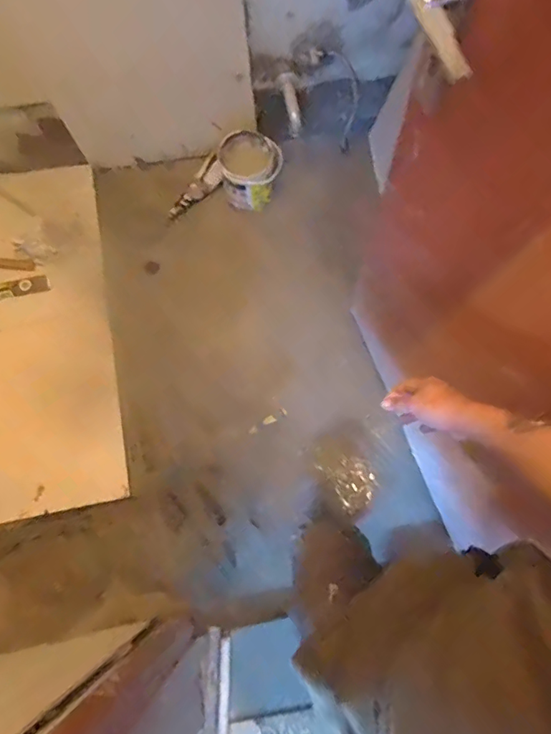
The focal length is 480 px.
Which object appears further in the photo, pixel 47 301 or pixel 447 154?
pixel 47 301

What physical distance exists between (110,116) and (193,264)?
20.35 inches

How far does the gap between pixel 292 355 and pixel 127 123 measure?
902 mm

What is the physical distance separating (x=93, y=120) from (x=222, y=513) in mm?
1278

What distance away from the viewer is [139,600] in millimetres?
1296

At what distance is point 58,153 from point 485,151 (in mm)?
1421

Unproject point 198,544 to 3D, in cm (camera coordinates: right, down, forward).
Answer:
(-21.7, 50.2, 135.2)

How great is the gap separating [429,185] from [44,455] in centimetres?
124.2

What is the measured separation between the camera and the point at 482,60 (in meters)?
0.544

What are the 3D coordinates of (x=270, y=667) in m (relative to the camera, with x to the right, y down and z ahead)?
(-0.013, 0.747, 1.189)

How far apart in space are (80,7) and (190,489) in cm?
137.7

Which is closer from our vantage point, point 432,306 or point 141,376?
point 432,306

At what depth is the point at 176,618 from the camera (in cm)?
126.7

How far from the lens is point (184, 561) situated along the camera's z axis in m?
1.328

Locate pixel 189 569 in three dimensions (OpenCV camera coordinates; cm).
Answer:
(-23.7, 56.0, 132.7)

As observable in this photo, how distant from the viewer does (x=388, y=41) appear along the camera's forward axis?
4.287ft

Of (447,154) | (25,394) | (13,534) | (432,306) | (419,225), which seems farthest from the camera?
(25,394)

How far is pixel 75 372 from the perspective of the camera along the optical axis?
59.30 inches

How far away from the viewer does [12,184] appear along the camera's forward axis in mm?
1582

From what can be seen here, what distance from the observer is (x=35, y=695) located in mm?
948

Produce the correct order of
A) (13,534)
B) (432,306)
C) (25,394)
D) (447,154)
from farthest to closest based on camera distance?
(25,394) → (13,534) → (432,306) → (447,154)

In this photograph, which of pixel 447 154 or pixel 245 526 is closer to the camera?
pixel 447 154

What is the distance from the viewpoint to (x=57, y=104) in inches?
57.44
